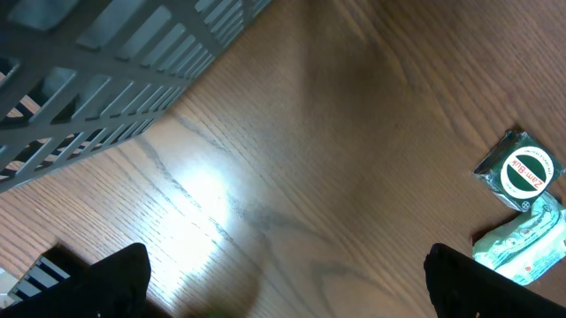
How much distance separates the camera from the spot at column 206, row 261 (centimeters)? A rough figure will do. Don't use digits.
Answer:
thirty-two centimetres
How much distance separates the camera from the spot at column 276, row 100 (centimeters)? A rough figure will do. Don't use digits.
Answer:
thirty centimetres
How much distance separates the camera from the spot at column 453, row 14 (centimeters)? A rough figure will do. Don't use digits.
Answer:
twenty-nine centimetres
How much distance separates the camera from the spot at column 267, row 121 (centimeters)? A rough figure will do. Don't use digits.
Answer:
thirty centimetres
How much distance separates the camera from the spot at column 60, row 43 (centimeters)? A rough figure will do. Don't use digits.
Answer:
nine centimetres
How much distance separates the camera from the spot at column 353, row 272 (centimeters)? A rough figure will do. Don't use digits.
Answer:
thirty-three centimetres
